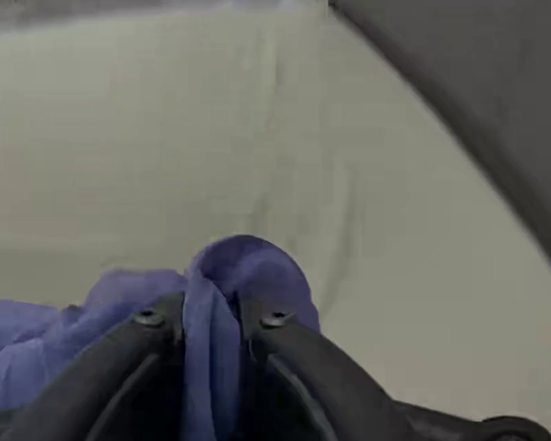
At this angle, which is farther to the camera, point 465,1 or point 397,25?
point 397,25

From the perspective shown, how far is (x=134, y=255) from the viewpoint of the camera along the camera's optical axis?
45.9 cm

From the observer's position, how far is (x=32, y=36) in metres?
0.826

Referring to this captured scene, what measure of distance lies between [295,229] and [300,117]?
0.805 ft

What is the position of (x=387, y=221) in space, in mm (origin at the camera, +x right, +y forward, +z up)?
(153, 527, -6)

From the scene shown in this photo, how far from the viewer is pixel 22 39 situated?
31.96 inches

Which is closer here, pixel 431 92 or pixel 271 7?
pixel 431 92

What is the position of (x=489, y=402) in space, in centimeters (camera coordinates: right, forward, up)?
(23.8, 37.2, -21.1)

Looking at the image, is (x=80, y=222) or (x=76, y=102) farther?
(x=76, y=102)

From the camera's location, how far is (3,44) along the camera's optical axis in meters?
0.795

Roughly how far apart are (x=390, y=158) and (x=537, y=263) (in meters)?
0.284

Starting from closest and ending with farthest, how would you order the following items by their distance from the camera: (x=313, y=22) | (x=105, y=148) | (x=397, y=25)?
(x=105, y=148) < (x=397, y=25) < (x=313, y=22)

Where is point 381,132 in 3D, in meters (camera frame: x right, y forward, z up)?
(0.186, 0.648, 0.144)

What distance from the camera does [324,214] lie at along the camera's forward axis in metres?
0.527

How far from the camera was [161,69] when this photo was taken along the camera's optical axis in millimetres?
738

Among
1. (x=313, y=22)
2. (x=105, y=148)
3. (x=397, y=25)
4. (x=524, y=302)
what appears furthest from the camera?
(x=313, y=22)

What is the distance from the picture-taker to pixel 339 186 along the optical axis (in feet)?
1.844

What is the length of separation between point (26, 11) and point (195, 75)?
247.2cm

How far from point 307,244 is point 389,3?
57.0 centimetres

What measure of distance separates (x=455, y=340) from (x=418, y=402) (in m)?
0.087

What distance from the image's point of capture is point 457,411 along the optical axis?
1.205 feet

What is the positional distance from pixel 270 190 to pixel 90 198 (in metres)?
0.256

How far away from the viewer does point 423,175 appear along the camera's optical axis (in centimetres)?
58.8
